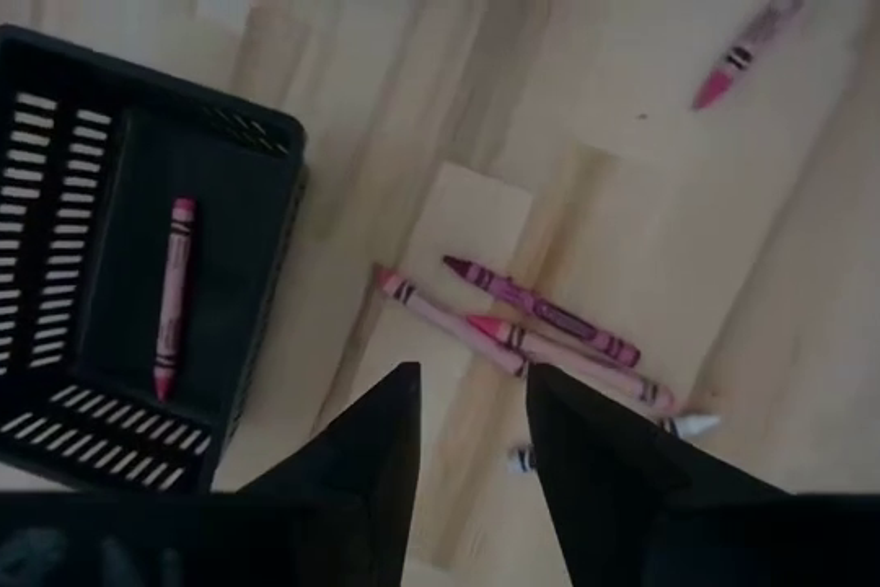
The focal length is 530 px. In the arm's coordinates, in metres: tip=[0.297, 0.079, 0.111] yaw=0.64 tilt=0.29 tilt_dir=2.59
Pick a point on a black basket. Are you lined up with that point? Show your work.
Black basket: pixel (8, 432)
Going straight down, the gripper lands at: (490, 322)
Offset right in the image ≈ -0.189 m
Offset up in the image ≈ -0.041 m
Image right, in the arm's axes = (cos(yaw), sin(yaw)) = (cos(0.64), sin(0.64)) = (0.802, 0.597)
Image up, in the arm's axes = (-sin(yaw), cos(yaw)) = (-0.597, 0.802)
Move = offset right × image right + offset up × image up = -0.189 × (0.802, 0.597) + (-0.041) × (-0.597, 0.802) = (-0.127, -0.146) m
Goal = tip + move = (0.297, 0.079) + (-0.127, -0.146) = (0.170, -0.067) m
Distance to move = √((-0.127)² + (-0.146)²) = 0.194 m
Lined up (within 0.02 m)? 0.194 ≥ 0.02, so no
